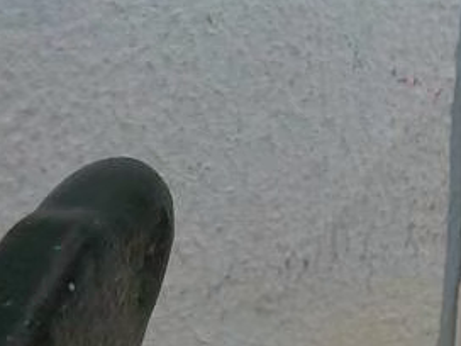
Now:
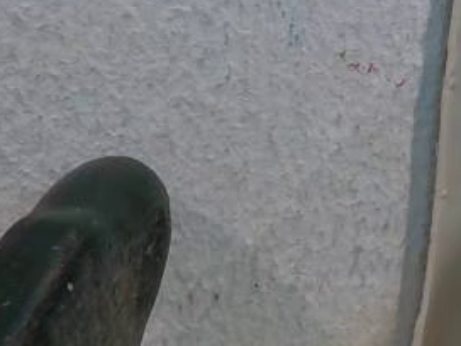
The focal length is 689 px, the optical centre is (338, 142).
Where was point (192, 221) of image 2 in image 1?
[288, 203]
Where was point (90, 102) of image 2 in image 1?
[216, 115]
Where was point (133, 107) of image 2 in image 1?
[245, 118]
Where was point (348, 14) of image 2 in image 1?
[396, 41]
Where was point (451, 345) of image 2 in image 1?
out of view
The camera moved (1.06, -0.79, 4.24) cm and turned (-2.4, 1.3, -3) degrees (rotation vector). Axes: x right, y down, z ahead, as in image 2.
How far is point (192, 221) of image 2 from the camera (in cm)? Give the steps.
Same point in image 1: (288, 203)
Lens distortion: small
With the camera's turn undone = (288, 203) rotated by (2.4, -1.3, 3) degrees = (270, 171)
Disparity in x = 270 − 192 = 78 px
Pixels from centre = 270 − 338 = -68 px
Depth = (focal length × move right − pixels from centre × move ahead) ÷ disparity = (689 × 1.06 − (-68) × 4.24) ÷ 78 = (730.34 − (-288.32)) ÷ 78 = 1018.66 ÷ 78 = 13.1 cm
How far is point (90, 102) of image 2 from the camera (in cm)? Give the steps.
Same point in image 1: (216, 115)
Lens distortion: small
With the camera's turn undone = (216, 115) rotated by (2.4, -1.3, 3) degrees = (202, 79)
Disparity in x = 202 − 90 = 112 px
Pixels from centre = 202 − 338 = -136 px
Depth = (focal length × move right − pixels from centre × move ahead) ÷ disparity = (689 × 1.06 − (-136) × 4.24) ÷ 112 = (730.34 − (-576.64)) ÷ 112 = 1306.98 ÷ 112 = 11.7 cm
